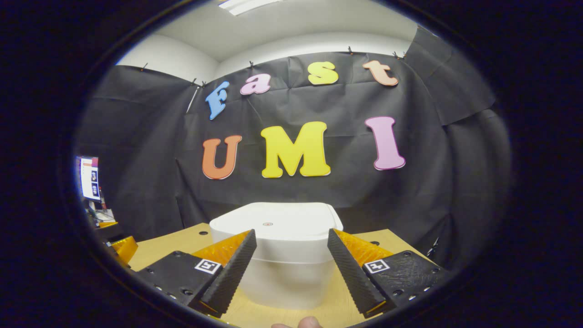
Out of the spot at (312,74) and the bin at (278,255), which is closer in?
the bin at (278,255)

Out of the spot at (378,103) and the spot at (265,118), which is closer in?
the spot at (378,103)

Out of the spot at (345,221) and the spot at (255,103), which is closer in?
the spot at (345,221)

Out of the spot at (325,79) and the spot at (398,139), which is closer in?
the spot at (398,139)

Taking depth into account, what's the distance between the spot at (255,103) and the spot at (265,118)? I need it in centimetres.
15.9 centimetres

